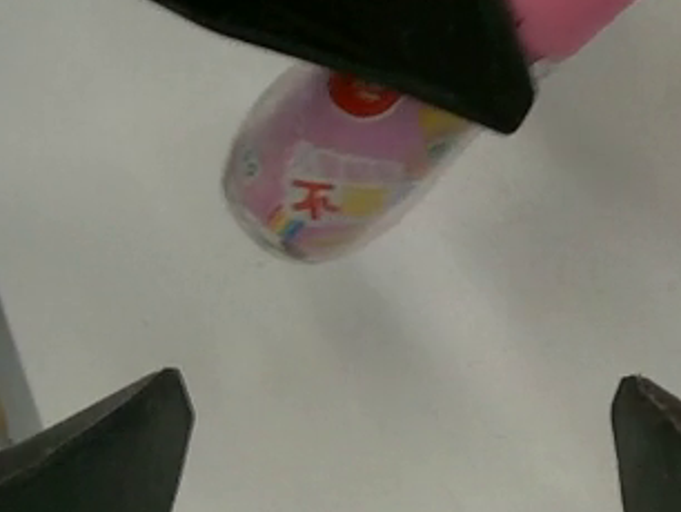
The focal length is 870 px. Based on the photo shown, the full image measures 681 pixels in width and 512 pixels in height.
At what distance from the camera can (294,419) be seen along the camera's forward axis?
1.266ft

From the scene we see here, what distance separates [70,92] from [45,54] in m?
0.044

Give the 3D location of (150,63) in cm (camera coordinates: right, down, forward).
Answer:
(-10.9, -11.1, 52.8)

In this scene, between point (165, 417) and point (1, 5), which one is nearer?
point (165, 417)

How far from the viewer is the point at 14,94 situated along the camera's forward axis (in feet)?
1.853

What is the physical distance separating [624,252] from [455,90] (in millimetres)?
203

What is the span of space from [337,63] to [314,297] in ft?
0.773

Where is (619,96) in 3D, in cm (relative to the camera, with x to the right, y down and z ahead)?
(12.8, -7.3, 39.2)

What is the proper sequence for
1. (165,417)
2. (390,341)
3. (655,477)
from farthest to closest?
(390,341)
(165,417)
(655,477)

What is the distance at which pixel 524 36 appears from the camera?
18.0 cm

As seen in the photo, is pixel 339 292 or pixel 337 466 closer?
pixel 337 466

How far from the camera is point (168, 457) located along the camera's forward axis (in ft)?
0.468

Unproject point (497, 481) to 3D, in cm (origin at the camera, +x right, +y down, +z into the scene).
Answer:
(6.2, 9.0, 33.7)

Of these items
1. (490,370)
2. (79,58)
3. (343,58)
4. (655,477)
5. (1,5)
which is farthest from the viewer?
(1,5)

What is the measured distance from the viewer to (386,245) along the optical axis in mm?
407

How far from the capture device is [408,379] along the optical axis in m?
0.373

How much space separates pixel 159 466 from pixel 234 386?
271 millimetres

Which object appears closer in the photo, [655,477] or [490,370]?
[655,477]

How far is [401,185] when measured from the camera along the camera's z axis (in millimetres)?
214

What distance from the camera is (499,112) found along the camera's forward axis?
0.600 ft

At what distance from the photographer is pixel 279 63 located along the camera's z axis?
1.596 feet

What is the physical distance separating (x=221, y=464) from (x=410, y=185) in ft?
0.717

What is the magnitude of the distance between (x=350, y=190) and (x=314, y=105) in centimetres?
2.2
